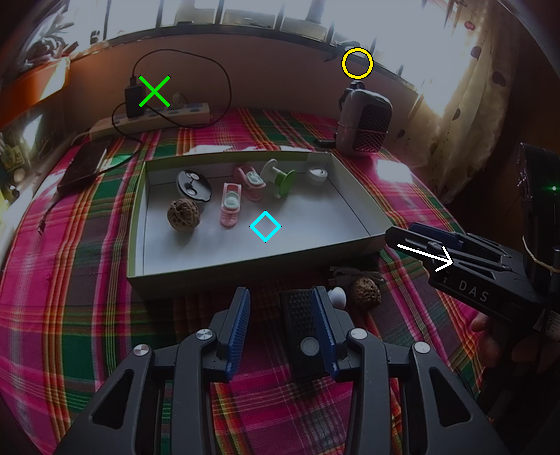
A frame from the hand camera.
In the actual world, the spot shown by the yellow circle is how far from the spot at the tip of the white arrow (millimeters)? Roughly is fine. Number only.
605

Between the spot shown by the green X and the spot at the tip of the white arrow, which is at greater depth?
spot shown by the green X

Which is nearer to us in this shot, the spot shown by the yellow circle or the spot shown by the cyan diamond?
spot shown by the cyan diamond

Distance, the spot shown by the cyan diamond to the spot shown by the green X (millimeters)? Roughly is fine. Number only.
452

